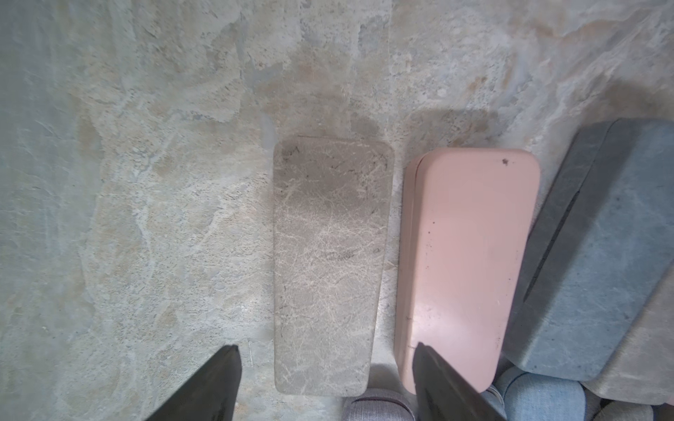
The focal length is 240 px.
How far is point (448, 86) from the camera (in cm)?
14.7
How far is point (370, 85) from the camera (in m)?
0.15
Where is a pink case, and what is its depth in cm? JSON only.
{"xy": [464, 262], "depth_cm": 13.5}
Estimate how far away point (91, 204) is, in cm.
15.7
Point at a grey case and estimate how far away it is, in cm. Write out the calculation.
Position in the image: (329, 269)
Opposite edges: (273, 264), (382, 268)
Apparent span = √((382 - 273)² + (268 - 264)²) = 109 px
Real span ≈ 6.4 cm
Depth = focal length × real span / apparent span = 240 × 6.4 / 109 = 14.1 cm
